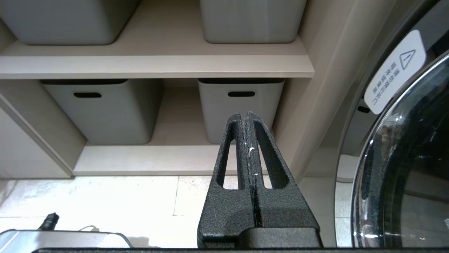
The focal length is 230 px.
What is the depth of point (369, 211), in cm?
32.2
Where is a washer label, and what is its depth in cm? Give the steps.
Pixel: (406, 60)
Opposite edges: (366, 104), (422, 42)
Apparent size = sqrt((422 - 366)**2 + (104 - 42)**2) = 84 px
True size ~ 9.4 cm
Distance = focal length * true size / apparent size = 230 * 9.4 / 84 = 25.7 cm
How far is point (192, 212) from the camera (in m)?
0.716
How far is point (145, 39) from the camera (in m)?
0.566
